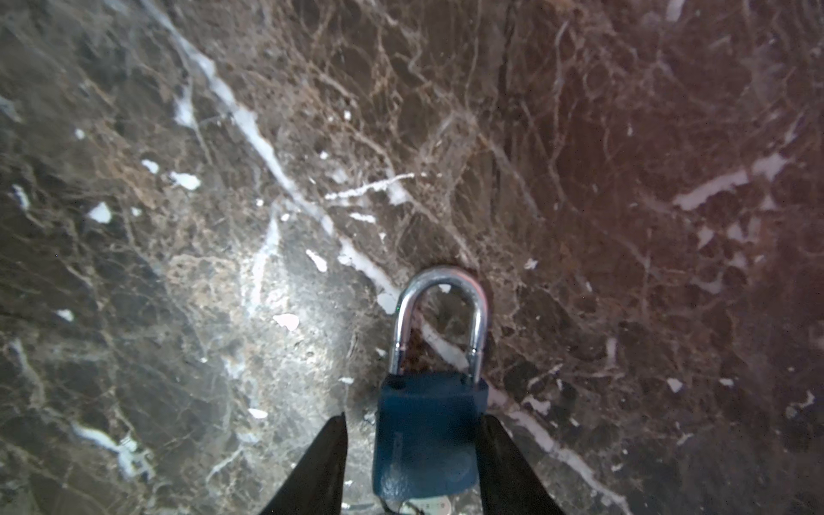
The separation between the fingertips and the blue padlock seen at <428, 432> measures 0.3in.
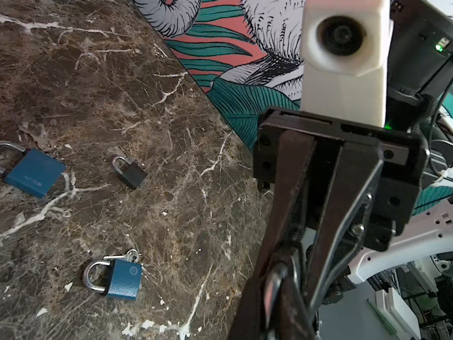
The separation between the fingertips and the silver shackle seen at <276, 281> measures 0.4in.
